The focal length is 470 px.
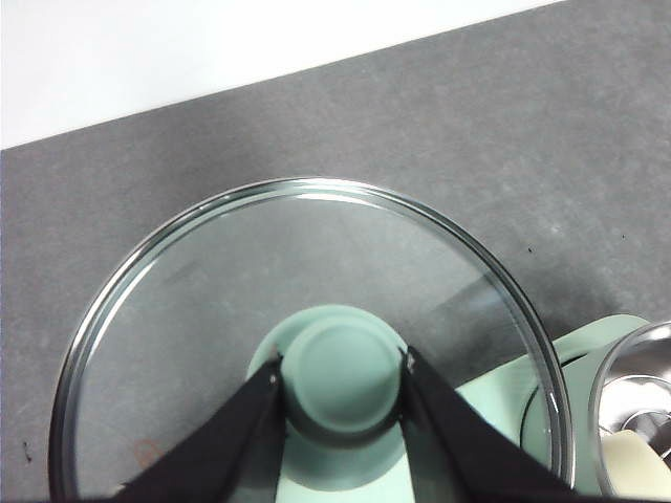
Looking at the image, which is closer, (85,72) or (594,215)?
(85,72)

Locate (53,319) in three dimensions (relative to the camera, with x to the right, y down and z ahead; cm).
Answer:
(-23.6, 5.5, 39.0)

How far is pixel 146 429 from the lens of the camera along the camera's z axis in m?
0.351

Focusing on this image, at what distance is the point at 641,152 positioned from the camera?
20.89 inches

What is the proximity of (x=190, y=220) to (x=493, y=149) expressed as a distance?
1.390 ft

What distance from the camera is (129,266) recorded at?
15.2 cm

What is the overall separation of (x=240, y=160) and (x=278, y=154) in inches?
1.50

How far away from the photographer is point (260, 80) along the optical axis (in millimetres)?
520

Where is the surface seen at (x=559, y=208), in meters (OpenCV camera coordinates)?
(0.220, -0.045, 0.488)

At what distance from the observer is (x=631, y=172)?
51.7cm

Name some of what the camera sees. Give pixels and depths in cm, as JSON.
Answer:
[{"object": "smooth cream-white bun", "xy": [642, 473], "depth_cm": 26.9}]

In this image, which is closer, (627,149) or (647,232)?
(647,232)

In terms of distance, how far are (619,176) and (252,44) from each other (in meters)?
0.407

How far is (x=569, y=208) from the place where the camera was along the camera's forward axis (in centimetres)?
48.9

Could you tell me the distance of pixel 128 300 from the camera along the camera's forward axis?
0.152m

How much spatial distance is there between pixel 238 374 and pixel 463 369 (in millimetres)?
188

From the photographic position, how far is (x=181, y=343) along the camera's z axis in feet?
1.256

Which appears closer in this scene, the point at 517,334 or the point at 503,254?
the point at 517,334
